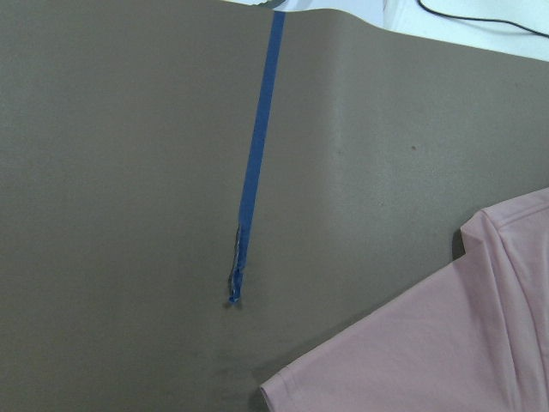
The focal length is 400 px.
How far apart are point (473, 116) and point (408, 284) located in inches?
6.29

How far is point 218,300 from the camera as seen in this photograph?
0.254m

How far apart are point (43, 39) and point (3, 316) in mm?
213

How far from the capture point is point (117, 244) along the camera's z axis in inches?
10.25

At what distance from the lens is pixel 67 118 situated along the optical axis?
0.290m

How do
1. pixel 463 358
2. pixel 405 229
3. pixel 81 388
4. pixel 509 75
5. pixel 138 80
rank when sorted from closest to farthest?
1. pixel 81 388
2. pixel 463 358
3. pixel 405 229
4. pixel 138 80
5. pixel 509 75

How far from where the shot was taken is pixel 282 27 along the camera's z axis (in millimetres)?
344

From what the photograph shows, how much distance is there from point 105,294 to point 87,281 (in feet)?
0.047

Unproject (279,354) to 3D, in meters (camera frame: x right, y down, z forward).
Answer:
(0.003, 0.090, 0.246)

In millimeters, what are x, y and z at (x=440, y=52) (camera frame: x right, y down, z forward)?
(147, -138, 353)

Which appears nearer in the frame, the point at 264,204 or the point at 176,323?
the point at 176,323

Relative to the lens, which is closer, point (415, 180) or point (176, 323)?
point (176, 323)

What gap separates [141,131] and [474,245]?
0.255 meters

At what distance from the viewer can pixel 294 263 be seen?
0.879 ft

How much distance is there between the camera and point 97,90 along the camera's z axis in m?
0.301

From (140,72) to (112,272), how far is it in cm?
15.8

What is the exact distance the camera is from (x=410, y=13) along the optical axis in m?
0.515

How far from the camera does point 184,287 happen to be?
255 mm

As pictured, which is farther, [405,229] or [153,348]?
[405,229]

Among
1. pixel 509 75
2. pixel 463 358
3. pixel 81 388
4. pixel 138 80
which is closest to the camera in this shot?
pixel 81 388

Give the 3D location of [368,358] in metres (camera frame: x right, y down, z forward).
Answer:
(0.058, 0.094, 0.250)

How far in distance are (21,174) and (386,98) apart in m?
0.279

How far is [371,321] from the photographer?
0.259m
